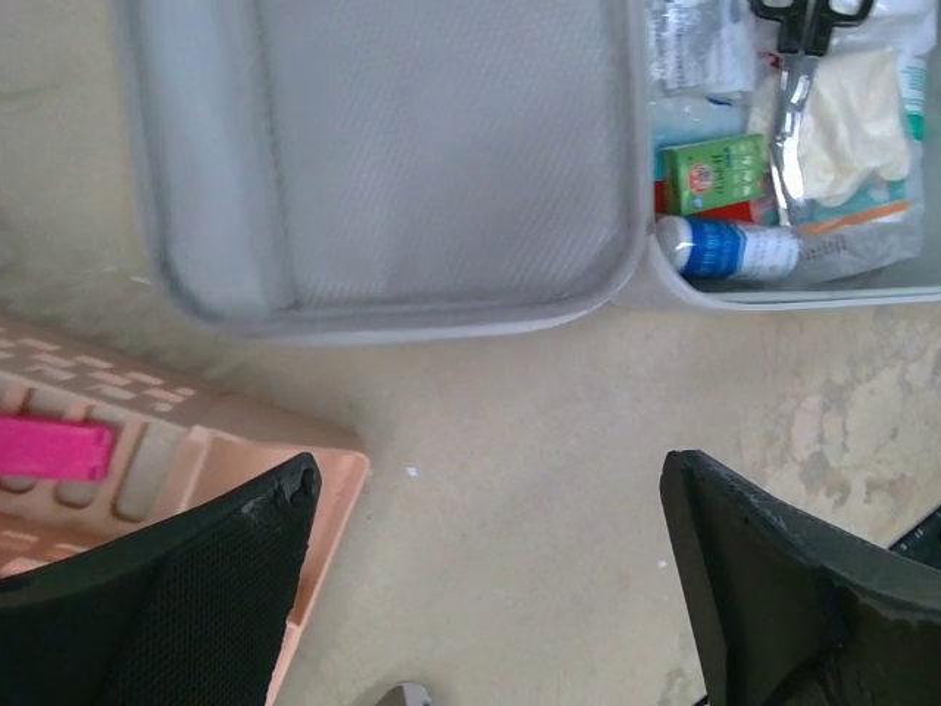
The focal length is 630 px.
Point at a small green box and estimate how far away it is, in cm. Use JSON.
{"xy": [715, 169], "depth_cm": 33.0}
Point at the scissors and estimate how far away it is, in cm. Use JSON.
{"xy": [800, 28], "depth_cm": 32.4}
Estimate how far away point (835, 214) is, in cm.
35.7
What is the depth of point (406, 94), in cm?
25.5
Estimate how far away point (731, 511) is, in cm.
11.7
